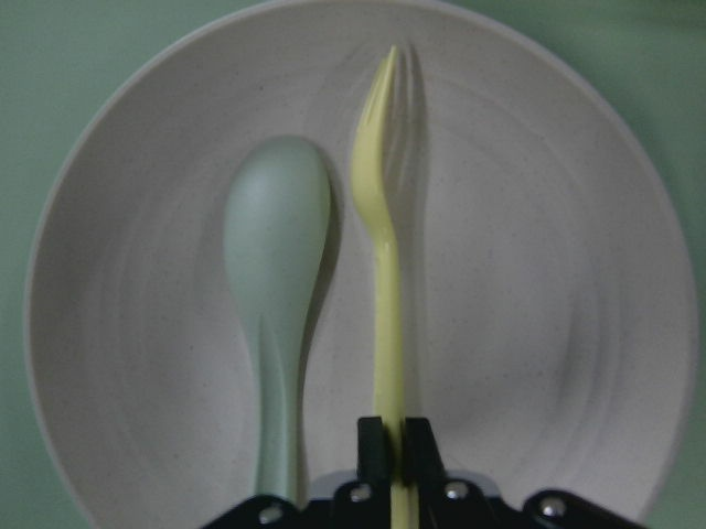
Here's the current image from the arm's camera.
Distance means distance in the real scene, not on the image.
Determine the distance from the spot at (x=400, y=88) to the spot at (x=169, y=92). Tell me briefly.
Straight line: 7.3 centimetres.
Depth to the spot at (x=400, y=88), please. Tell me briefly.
Its depth is about 16.2 centimetres.
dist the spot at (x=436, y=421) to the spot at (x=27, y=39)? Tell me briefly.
20.5 centimetres or so.
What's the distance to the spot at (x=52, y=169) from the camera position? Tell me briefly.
Close to 19.1 centimetres.
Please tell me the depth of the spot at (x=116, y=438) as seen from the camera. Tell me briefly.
Somewhere near 17.3 centimetres.
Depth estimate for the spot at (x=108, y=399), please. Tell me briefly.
It's roughly 17.4 centimetres from the lens.
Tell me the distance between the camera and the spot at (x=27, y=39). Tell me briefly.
I'd estimate 19.1 centimetres.
